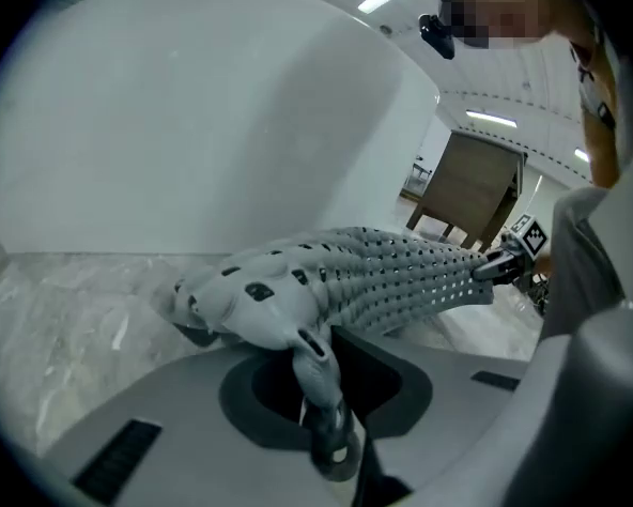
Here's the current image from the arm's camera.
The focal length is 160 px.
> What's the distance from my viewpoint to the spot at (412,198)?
It's about 3722 mm away.
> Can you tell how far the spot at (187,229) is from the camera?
Maybe 282 mm.
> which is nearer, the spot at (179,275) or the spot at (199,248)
The closer one is the spot at (179,275).
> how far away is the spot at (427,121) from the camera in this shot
Approximately 346 mm.
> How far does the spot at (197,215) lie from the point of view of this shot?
277 mm from the camera.
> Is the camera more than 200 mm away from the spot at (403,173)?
Yes.
